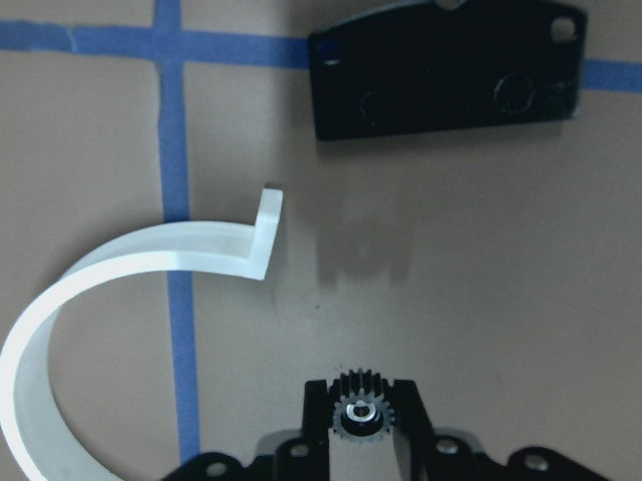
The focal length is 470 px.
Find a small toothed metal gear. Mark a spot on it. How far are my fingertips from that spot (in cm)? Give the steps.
Where the fingertips would meet: at (359, 409), depth ≈ 16.0 cm
Small toothed metal gear: at (364, 415), depth ≈ 13.4 cm
Ahead = object depth - fingertip depth = 13.4 - 16.0 = -2.6 cm
Right of the fingertips ≈ -0.1 cm
Down from the fingertips ≈ -0.7 cm
Distance = √(ahead² + right² + down²) = √((-2.6)² + (-0.1)² + (-0.7)²) = 2.7 cm
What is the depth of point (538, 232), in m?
0.184
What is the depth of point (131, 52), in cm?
15.6
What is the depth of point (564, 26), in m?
0.149
